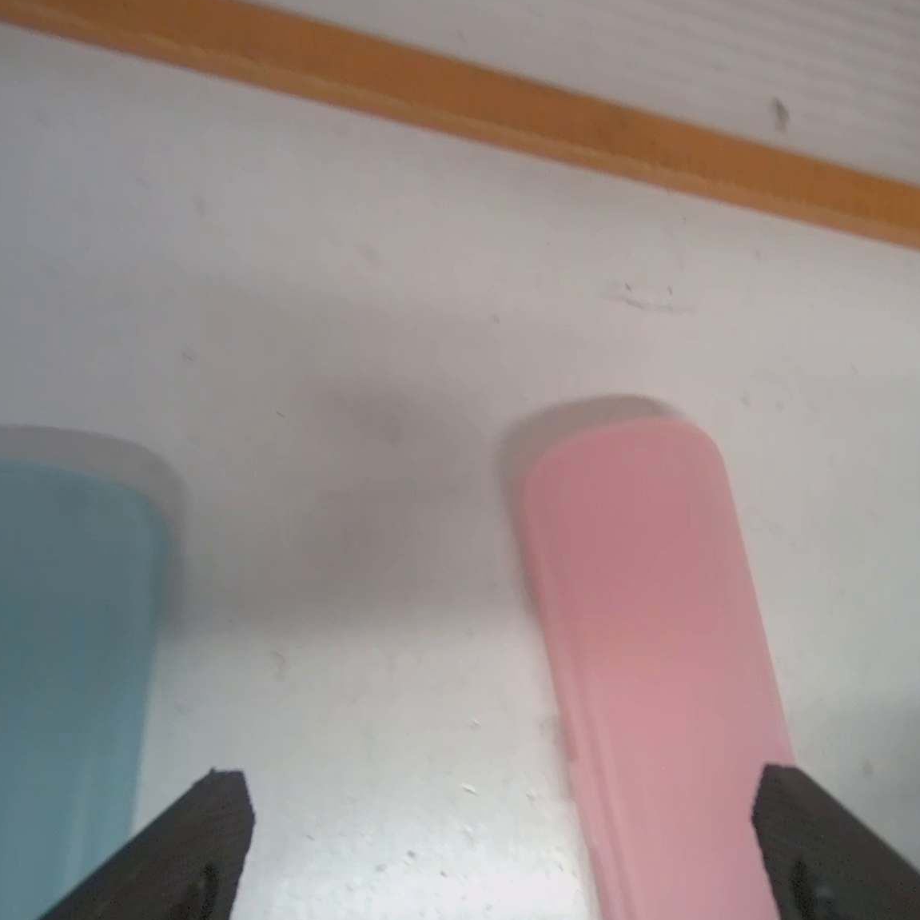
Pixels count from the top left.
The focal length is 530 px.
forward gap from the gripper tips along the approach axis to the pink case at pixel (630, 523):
11.1cm.
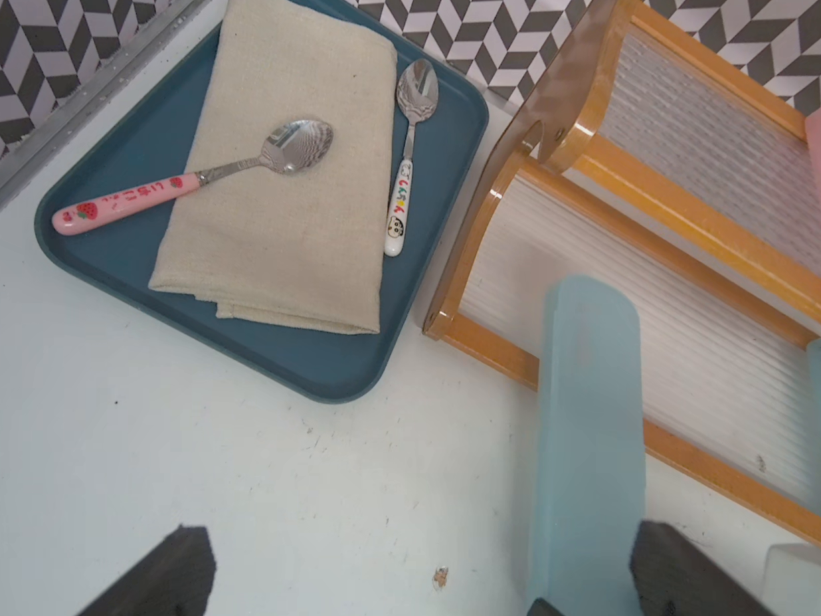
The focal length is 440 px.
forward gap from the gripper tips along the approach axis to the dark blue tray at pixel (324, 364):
18.8cm.
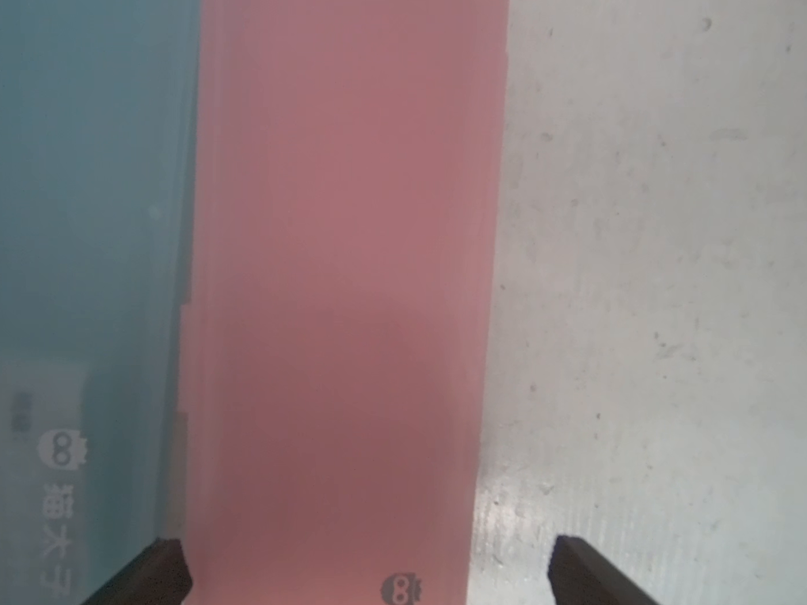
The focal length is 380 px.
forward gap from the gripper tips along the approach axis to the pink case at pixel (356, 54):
6.5cm.
